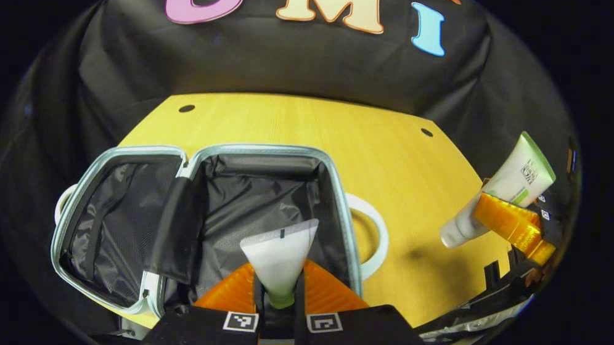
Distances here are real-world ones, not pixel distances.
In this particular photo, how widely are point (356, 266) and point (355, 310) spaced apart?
138 mm

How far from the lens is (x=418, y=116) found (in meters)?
0.717

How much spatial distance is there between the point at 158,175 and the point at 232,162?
0.137m

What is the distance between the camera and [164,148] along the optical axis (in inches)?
11.23

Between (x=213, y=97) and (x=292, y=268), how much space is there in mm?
684

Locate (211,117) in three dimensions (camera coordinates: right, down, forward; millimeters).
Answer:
(-267, -183, 494)

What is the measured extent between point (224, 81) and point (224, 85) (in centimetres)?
1.9

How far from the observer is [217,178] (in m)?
0.329

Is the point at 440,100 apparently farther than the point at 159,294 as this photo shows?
Yes

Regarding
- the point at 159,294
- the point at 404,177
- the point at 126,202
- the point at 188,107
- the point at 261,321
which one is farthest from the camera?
the point at 188,107

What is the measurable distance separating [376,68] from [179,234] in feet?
2.409

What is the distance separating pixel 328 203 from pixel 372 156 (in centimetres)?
23.6

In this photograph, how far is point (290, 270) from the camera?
0.106 meters

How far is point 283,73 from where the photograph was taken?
559 mm

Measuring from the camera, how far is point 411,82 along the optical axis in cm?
59.9

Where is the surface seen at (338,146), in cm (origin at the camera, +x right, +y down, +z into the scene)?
(7.5, -7.0, 46.7)

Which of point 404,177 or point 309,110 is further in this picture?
point 309,110

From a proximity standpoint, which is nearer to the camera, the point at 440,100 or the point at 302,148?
the point at 302,148

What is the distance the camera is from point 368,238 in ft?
0.947

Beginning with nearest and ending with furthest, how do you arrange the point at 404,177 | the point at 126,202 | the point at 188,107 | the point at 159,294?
1. the point at 159,294
2. the point at 126,202
3. the point at 404,177
4. the point at 188,107

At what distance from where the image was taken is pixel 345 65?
21.70 inches

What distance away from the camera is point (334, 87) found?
0.614 meters

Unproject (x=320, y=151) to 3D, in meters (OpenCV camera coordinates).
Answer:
(0.024, -0.041, 0.331)
